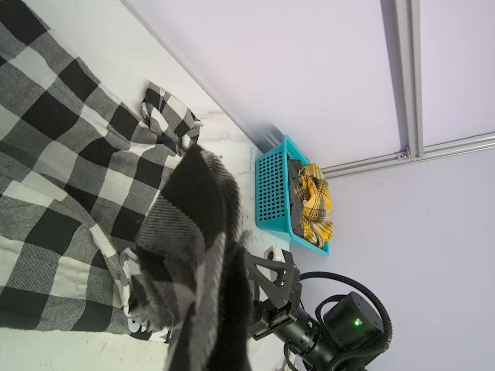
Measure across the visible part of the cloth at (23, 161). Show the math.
Real size ≈ 30.8 cm
Edge pixels: (10, 326), (35, 15)
Size in the image = √((35 - 10)² + (326 - 15)²) = 312 px
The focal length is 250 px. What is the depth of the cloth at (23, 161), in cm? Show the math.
Depth = focal length × real size / size in the image = 250 × 30.8 / 312 = 24.7 cm
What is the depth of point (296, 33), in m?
0.48
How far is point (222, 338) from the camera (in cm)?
7.1
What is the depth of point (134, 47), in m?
0.43
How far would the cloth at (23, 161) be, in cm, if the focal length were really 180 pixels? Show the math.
Depth = focal length × real size / size in the image = 180 × 30.8 / 312 = 17.8 cm
